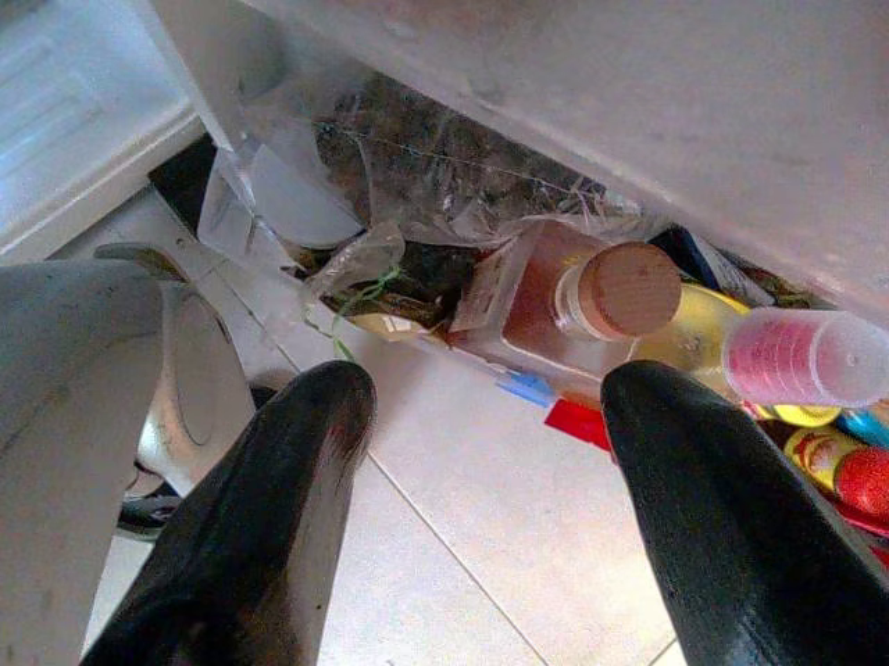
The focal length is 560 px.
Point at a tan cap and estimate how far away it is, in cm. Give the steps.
Position in the image: (628, 285)
Opposite edges: (578, 290), (679, 290)
Apparent span = 679 - 578 = 101 px
Physical span ≈ 3.4 cm
Depth = focal length * physical span / apparent span = 560 * 3.4 / 101 = 18.9 cm
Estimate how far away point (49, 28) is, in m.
0.452
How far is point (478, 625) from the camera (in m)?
0.624
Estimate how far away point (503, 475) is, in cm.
63.6
